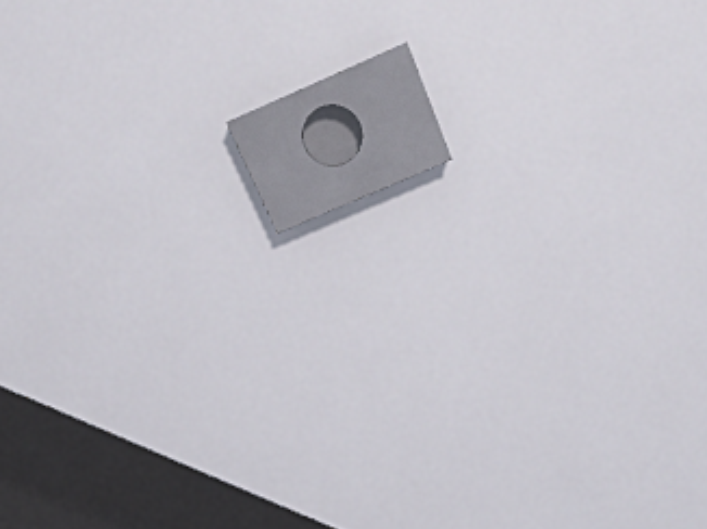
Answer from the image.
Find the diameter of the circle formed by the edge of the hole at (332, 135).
0.03 metres

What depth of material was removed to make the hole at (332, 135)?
0.01 metres

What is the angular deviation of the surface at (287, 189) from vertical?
90°

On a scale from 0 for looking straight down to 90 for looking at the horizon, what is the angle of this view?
12°

